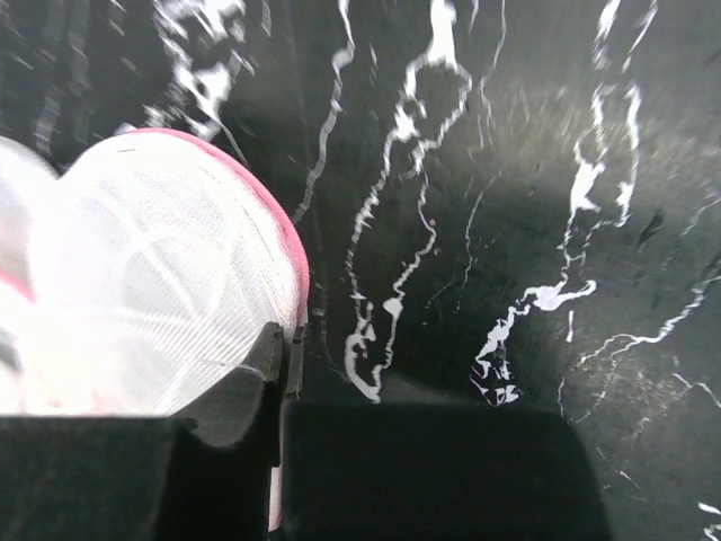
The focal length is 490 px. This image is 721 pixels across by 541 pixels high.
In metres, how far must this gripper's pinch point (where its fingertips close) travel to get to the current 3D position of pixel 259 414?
0.071

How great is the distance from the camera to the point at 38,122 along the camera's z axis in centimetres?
24.4

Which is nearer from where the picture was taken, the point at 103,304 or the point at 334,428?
the point at 334,428

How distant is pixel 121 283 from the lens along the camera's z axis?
17.7 cm

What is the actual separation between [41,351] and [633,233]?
0.248 m

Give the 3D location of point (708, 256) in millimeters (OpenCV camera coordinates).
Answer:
(108, -4, 162)

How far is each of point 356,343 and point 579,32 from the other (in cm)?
13.5

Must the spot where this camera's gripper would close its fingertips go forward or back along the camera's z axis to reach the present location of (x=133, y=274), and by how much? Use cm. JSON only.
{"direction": "forward", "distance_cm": 2.5}

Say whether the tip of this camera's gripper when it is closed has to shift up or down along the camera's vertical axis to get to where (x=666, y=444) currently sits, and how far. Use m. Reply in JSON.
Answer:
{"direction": "down", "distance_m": 0.040}

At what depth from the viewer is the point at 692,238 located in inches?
6.42

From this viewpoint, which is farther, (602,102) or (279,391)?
(602,102)

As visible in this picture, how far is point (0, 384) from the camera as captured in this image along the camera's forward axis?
9.00 inches

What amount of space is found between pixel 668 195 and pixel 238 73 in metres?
0.166

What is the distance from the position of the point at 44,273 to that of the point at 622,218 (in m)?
0.218

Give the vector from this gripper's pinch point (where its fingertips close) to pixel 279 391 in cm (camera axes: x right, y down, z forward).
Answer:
(0.6, 0.3, -5.8)

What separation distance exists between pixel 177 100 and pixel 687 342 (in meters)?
0.219

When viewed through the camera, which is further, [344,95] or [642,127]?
[344,95]

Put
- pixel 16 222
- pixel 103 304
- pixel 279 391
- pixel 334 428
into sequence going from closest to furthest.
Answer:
pixel 334 428 → pixel 279 391 → pixel 103 304 → pixel 16 222

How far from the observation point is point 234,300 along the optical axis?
15.4cm

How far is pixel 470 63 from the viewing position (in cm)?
17.5

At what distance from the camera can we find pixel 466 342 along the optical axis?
0.190 metres

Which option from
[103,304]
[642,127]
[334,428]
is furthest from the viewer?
[103,304]

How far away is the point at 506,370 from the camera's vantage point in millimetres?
187

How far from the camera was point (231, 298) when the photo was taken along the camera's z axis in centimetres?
15.4

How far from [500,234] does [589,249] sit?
2.9 centimetres

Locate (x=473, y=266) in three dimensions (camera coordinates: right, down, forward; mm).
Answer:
(41, -1, 185)

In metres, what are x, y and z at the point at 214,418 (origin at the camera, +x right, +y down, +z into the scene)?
(-0.022, 0.023, 0.072)
